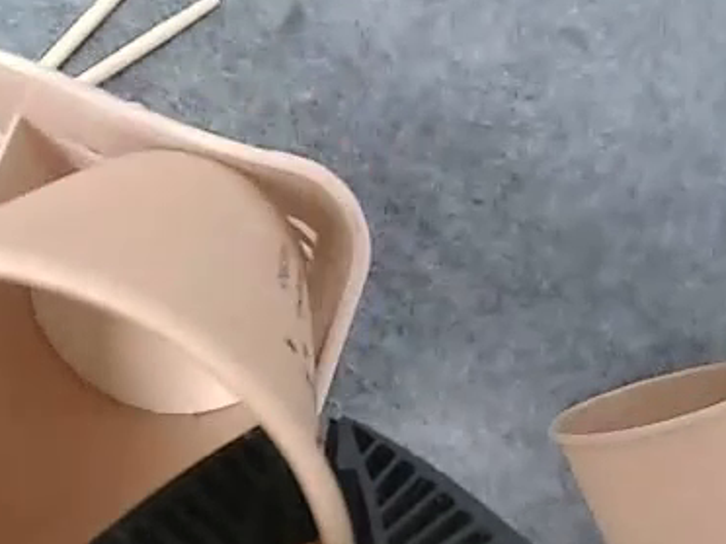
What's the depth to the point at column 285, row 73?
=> 0.336 m
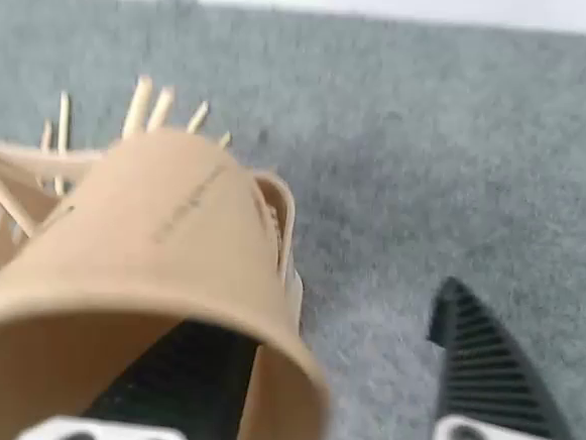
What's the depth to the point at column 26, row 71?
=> 0.423 m
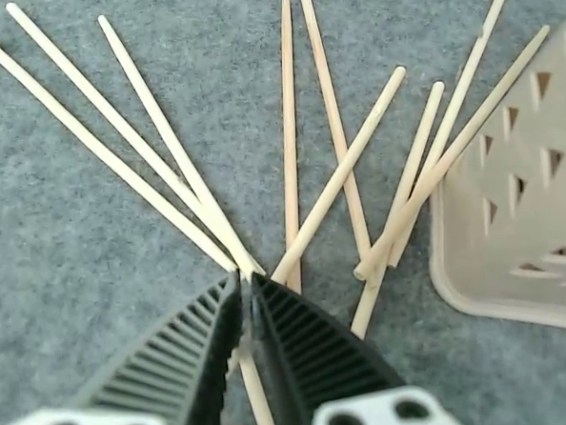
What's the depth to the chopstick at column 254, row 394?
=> 0.161 m
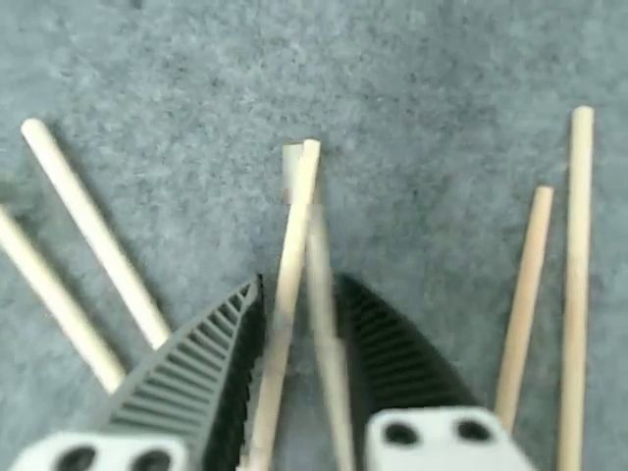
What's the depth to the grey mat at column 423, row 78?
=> 0.132 m
